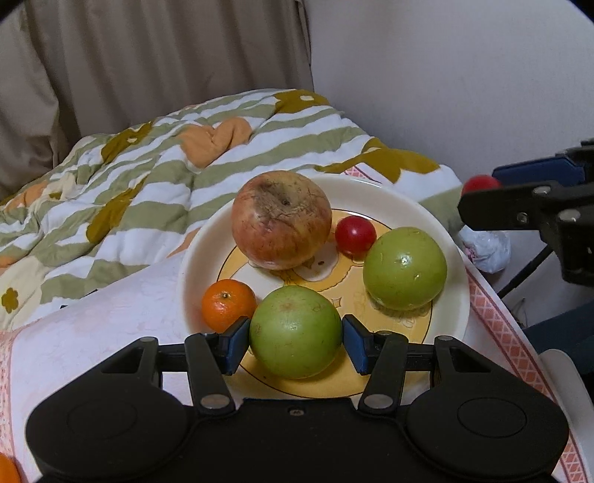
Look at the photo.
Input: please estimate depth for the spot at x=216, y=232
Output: 21.2 cm
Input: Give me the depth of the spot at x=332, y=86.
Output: 97.0 cm
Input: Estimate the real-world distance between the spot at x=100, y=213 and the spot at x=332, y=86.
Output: 96.0 cm
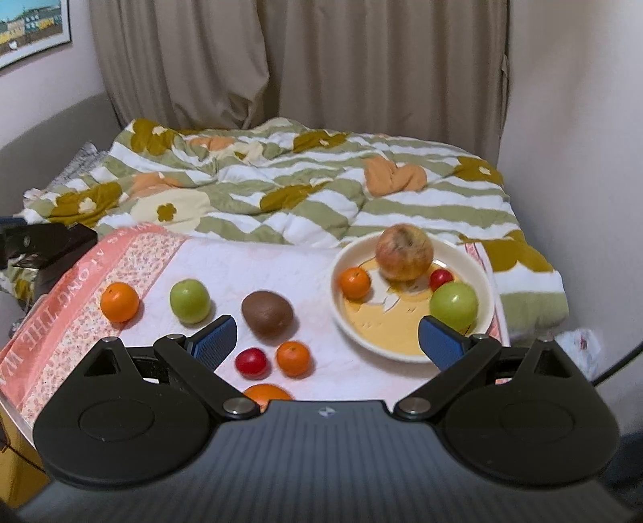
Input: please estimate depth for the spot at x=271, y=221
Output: 72.4 cm
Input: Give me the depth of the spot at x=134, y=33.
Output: 104.4 cm
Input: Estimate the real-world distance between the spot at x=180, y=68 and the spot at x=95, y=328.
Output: 138.4 cm
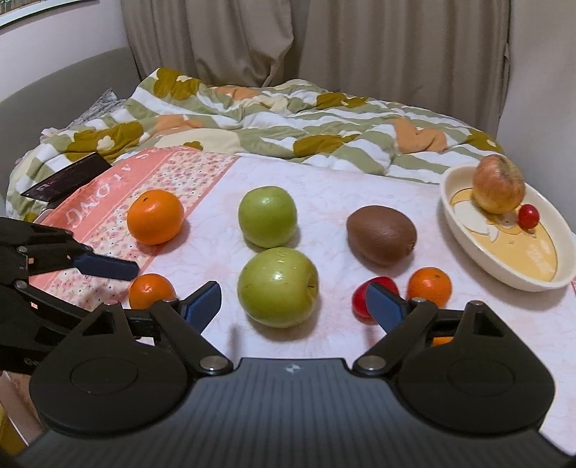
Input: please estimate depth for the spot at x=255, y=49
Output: 112.5 cm
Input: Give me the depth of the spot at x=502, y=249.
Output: 21.7 cm
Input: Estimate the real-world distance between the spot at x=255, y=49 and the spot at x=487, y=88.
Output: 120.5 cm
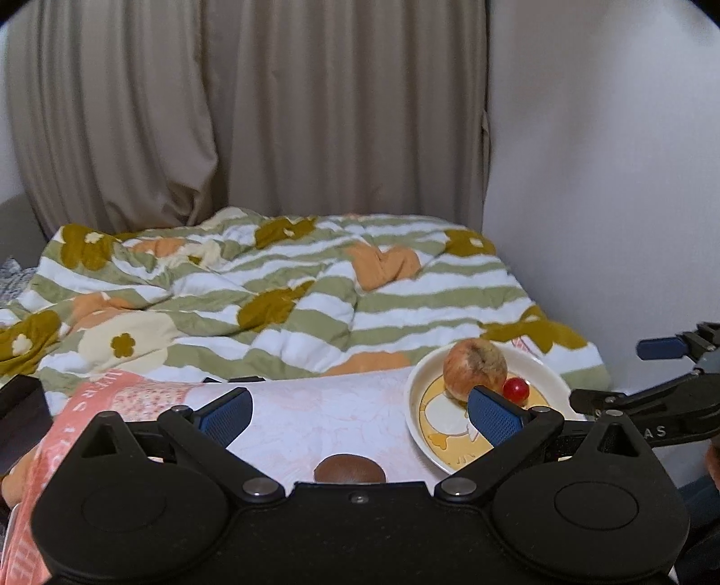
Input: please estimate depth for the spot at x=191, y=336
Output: 71.2 cm
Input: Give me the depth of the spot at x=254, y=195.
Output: 131.4 cm
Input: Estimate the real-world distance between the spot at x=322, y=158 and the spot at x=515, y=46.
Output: 90.3 cm
